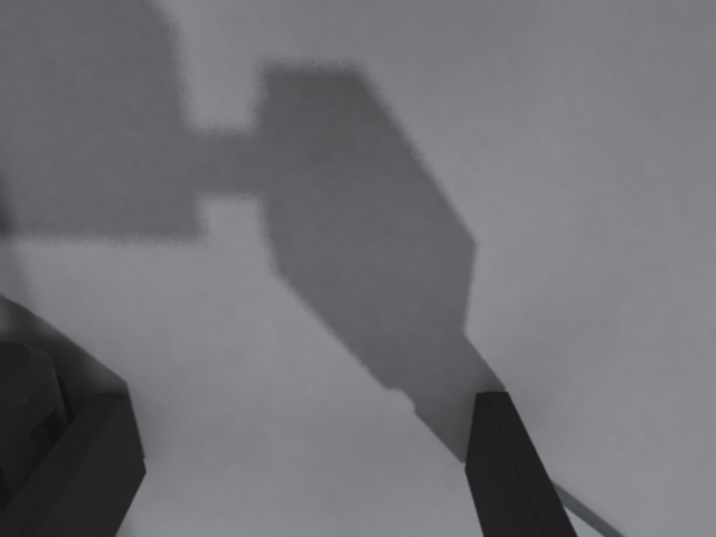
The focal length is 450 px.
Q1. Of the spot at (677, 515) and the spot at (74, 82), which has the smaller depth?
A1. spot at (74, 82)

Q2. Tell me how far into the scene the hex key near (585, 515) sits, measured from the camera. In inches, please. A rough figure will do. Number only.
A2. 5

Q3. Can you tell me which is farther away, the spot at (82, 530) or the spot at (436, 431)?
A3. spot at (436, 431)

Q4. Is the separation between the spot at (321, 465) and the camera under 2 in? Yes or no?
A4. no

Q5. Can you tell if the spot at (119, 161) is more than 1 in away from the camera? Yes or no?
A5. yes

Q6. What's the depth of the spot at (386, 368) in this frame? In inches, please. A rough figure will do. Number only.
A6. 4

